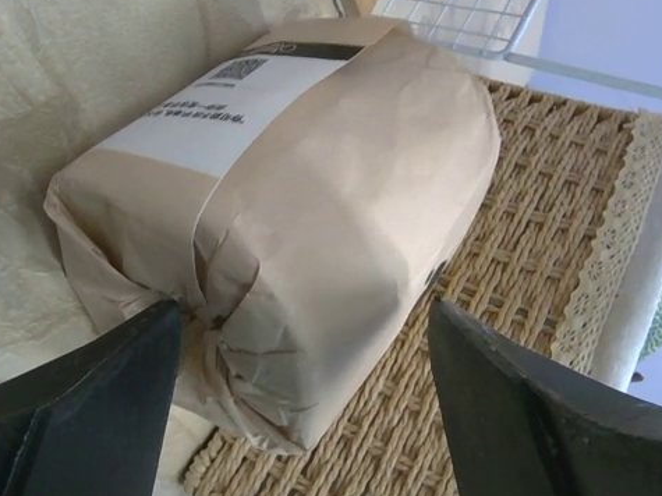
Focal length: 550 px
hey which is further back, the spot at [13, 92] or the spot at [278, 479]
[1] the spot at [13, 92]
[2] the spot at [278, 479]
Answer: [2]
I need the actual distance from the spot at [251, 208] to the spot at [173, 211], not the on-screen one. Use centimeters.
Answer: 1.9 cm
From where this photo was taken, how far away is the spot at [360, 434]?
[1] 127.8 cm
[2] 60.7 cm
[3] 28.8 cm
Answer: [3]
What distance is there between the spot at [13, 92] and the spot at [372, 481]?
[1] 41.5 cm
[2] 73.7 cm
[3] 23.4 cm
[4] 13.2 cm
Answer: [3]
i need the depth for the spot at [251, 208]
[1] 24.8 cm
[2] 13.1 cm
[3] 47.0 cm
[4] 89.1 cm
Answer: [2]
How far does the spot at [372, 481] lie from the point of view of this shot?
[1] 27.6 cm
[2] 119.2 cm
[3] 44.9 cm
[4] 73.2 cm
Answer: [1]
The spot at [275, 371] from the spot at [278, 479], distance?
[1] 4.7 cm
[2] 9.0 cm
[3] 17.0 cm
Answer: [3]
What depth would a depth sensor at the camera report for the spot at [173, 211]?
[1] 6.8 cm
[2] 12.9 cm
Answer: [2]
